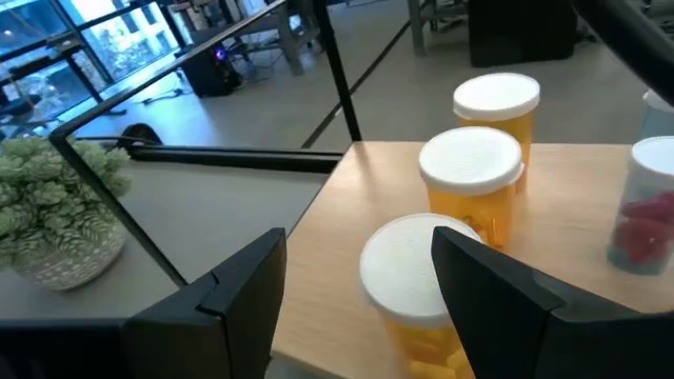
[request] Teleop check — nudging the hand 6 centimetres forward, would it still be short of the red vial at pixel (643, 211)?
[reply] Nope.
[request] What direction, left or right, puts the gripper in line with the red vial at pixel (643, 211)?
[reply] For the red vial at pixel (643, 211), it's right.
